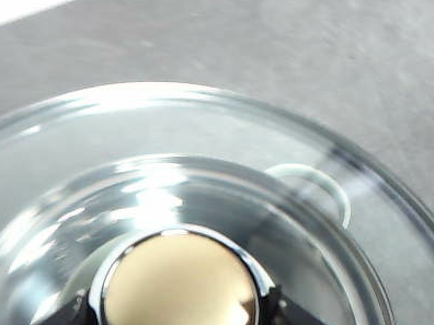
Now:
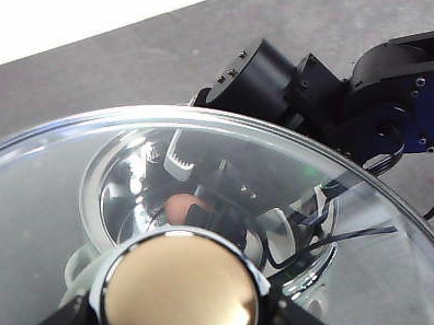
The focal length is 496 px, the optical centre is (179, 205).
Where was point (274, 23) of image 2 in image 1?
[246, 2]
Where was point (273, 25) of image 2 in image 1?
[245, 5]
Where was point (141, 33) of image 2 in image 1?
[73, 17]
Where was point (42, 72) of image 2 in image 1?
out of view
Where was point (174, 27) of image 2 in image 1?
[117, 9]
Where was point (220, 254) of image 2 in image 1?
moved
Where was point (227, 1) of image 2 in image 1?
out of view
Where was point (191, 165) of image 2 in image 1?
out of view
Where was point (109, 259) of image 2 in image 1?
moved
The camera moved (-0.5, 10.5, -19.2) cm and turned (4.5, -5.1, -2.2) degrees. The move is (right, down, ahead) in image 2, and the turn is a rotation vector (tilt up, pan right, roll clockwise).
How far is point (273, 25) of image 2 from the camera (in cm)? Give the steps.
In image 1: (245, 5)
Lens distortion: small
With the camera's turn undone = (245, 5) rotated by (-4.5, 5.1, 2.2) degrees = (295, 50)
Parallax in y = 50 - 25 = 25 px
Pixels from centre = 50 - 205 = -155 px
Depth = (focal length * move down - pixels from centre * move ahead) / parallax = (496 * 10.5 - (-155) * (-19.2)) / 25 = (5208 - 2976) / 25 = 2232 / 25 = 89.3 cm
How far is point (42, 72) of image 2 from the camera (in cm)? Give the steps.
In image 1: out of view, so can't triangulate
Depth by eye: about 81.8 cm
